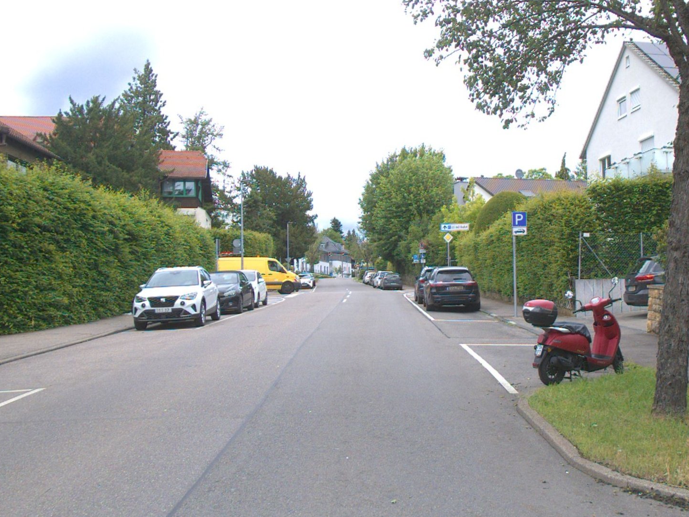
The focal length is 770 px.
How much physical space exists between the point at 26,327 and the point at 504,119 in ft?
46.7

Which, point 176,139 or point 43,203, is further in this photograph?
point 176,139

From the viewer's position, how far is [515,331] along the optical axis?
18133 millimetres

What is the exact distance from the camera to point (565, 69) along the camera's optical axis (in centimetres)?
971

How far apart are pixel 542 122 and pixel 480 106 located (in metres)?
0.85

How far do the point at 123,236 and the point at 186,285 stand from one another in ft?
20.4

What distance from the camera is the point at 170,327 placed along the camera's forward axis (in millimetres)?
20512

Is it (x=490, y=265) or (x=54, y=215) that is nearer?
(x=54, y=215)

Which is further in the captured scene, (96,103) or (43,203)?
(96,103)

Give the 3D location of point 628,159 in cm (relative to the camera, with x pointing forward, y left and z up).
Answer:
(3785, -1416, 472)

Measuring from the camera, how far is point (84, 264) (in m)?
22.3

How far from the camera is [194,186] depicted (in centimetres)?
6849

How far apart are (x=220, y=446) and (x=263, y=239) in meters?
61.0

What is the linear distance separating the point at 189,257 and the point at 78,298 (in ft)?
44.8

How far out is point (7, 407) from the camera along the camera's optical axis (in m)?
9.21

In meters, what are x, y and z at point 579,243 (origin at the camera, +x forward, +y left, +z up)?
(21.51, -6.62, 0.40)

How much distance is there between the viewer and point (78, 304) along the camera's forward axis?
2200cm

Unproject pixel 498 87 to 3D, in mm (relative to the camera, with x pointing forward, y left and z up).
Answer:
(9751, -1953, 2064)

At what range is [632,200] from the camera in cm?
2218

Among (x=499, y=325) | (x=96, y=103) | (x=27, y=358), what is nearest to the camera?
(x=27, y=358)

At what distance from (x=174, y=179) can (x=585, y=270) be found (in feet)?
168

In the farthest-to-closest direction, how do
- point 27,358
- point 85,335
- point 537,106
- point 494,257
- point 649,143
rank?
1. point 649,143
2. point 494,257
3. point 85,335
4. point 27,358
5. point 537,106

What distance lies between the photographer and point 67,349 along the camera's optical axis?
1603 cm
